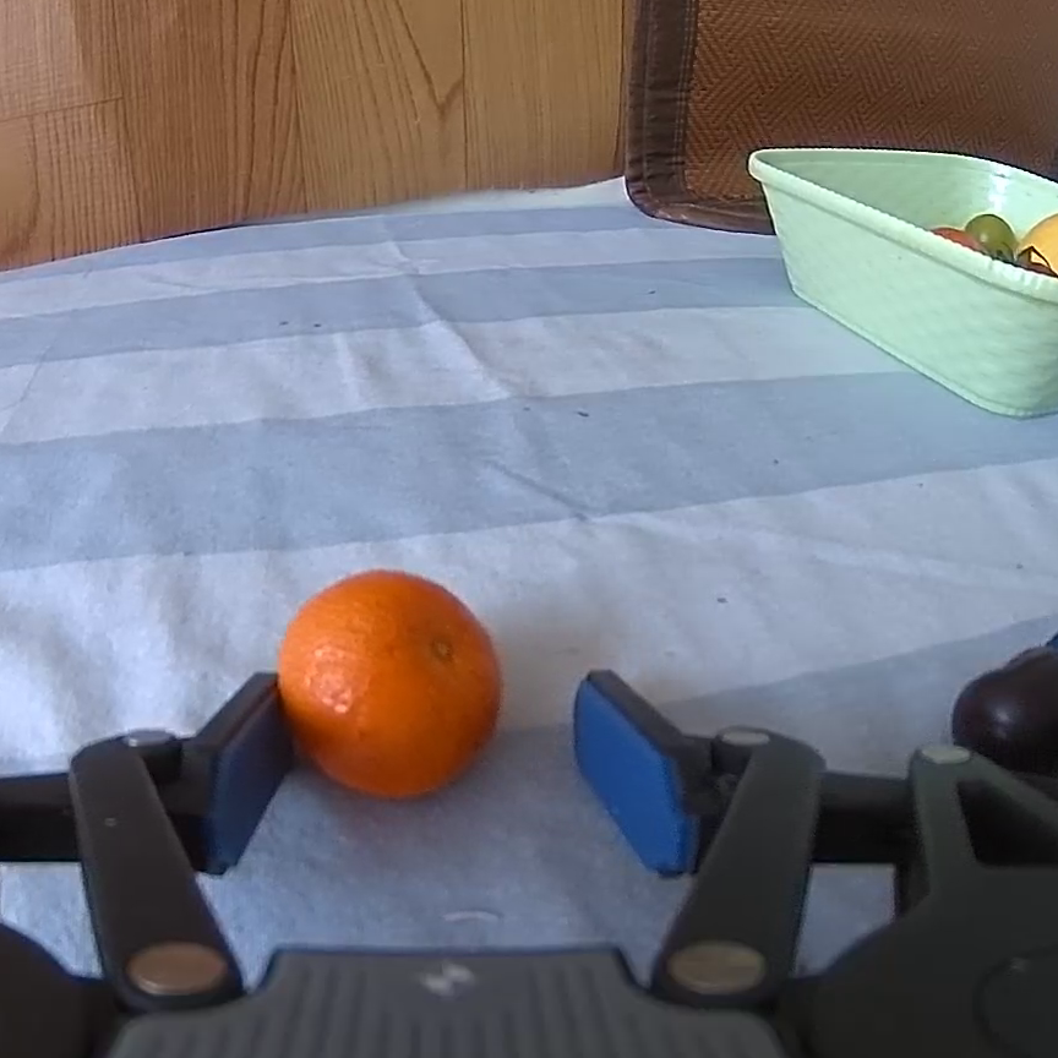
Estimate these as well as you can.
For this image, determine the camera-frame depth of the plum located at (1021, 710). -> ~0.135 meters.
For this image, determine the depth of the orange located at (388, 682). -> ~0.136 meters.
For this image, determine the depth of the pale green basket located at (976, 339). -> ~0.254 meters.
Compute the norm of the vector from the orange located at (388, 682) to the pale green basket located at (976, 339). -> ~0.227 meters.
